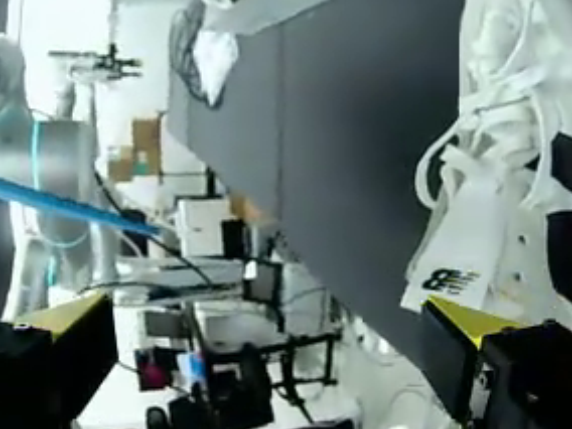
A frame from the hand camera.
* **which nearer the white shoe at <538, 162> or point <230, 232>:** The white shoe at <538, 162>.
* **closer to viewer point <141, 150> vs point <502, 250>:** Point <502, 250>.
* **point <228, 164> ↔ the white shoe at <538, 162> distance:** 1.0 meters.
* **measured depth of point <228, 335>:** 2.7 meters.
* **point <474, 53> depth value:** 0.2 meters.
